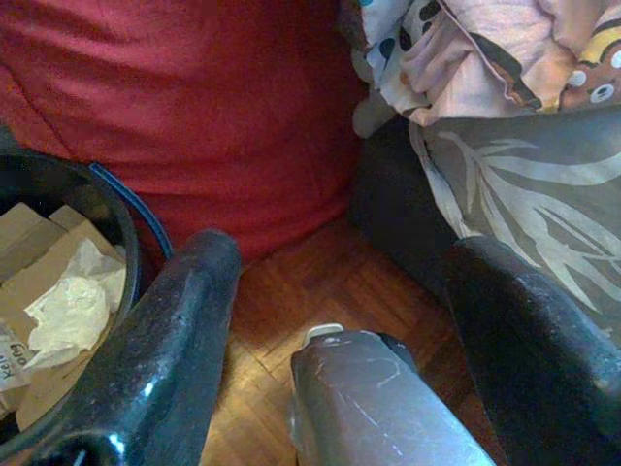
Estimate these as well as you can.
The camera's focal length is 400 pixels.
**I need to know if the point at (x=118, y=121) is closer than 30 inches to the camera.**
yep

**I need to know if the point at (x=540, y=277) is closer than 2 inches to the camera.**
nope

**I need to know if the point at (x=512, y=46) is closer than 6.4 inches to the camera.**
nope

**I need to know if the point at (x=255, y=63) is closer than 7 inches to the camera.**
nope

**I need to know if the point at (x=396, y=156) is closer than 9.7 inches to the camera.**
nope

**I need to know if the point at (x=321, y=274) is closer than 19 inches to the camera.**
nope

